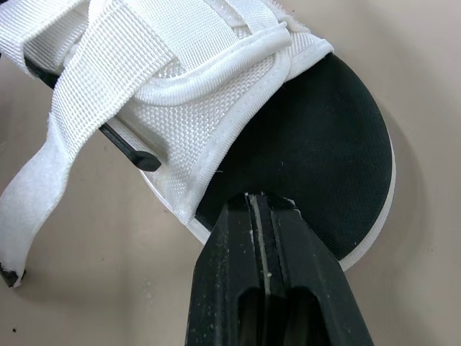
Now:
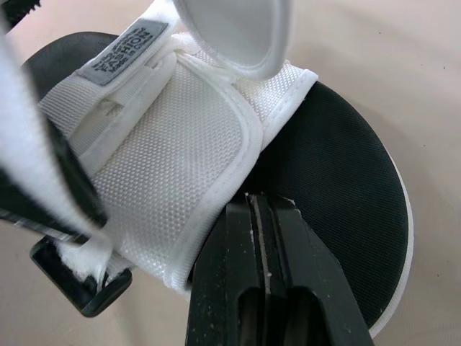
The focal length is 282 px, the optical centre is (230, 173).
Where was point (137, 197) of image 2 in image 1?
moved
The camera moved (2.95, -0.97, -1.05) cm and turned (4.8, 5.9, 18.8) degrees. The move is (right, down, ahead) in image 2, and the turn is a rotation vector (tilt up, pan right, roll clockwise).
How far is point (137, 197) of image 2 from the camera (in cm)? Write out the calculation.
Match in image 1: it moved, so can't triangulate
Depth ≈ 9.0 cm
